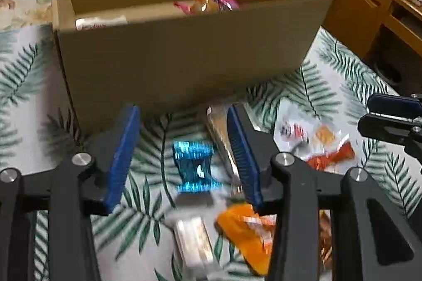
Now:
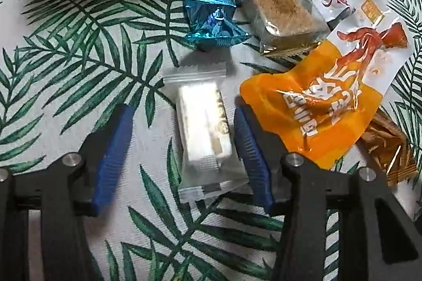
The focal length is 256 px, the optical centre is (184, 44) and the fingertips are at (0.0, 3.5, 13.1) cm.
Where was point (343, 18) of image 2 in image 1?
[298, 147]
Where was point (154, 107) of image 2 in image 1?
[160, 232]
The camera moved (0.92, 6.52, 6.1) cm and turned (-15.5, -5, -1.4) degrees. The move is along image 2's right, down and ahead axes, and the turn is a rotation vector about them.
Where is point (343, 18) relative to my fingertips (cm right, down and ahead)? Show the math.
In image 1: (298, 147)
Lens distortion: too large to triangulate
Estimated depth ≈ 16.8 cm
Right of the camera ≈ 12.2 cm
Down from the camera ≈ -2.0 cm
From the fingertips = (right, down, depth) - fingertips = (12.2, -2.0, 16.8) - (0.0, 3.5, 13.1) = (12.2, -5.5, 3.7) cm
Would the fingertips close on that exact spot? no
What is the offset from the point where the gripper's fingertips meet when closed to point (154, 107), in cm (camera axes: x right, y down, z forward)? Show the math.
In image 1: (160, 232)
Lens distortion: too large to triangulate
Estimated depth ≈ 13.2 cm
Right of the camera = (x - centre x) × depth / focal length = (154 - 184) × 13.2 / 256 = -1.5 cm
Down from the camera = (y - centre y) × depth / focal length = (107 - 44) × 13.2 / 256 = 3.2 cm
From the fingertips = (right, down, depth) - fingertips = (-1.5, 3.2, 13.2) - (0.0, 3.5, 13.1) = (-1.5, -0.3, 0.1) cm
Would the fingertips close on that exact spot? yes
